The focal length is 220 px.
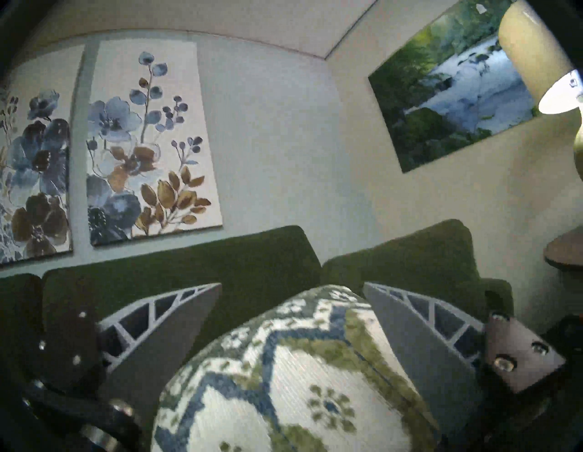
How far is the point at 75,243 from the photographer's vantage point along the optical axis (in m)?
0.817

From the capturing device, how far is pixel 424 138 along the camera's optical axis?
1.317 metres

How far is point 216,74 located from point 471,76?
1521 mm

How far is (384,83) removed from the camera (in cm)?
146.1

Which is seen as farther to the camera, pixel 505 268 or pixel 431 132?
pixel 431 132

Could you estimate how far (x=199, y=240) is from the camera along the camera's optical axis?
1.100 metres

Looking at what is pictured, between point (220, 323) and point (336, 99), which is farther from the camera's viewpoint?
point (336, 99)

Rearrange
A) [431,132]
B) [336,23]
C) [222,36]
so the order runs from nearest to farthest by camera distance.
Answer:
[431,132]
[222,36]
[336,23]

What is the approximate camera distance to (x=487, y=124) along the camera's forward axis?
970 mm

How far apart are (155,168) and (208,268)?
644 millimetres

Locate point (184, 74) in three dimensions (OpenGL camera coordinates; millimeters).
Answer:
(-625, 896, -1159)

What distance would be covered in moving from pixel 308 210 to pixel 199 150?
2.452ft

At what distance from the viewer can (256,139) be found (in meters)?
1.371

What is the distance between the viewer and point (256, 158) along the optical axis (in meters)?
1.346

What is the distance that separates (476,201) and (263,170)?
1.255 metres

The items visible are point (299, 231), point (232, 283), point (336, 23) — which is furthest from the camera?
point (336, 23)

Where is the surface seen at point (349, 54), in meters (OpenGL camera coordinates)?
(0.490, 1.438, -1.662)

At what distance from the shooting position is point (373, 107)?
159.2 centimetres

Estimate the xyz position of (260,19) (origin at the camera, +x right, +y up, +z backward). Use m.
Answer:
(-0.218, 1.494, -1.350)

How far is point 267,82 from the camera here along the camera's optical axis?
1498 millimetres

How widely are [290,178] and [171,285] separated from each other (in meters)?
1.000

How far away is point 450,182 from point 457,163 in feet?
0.397
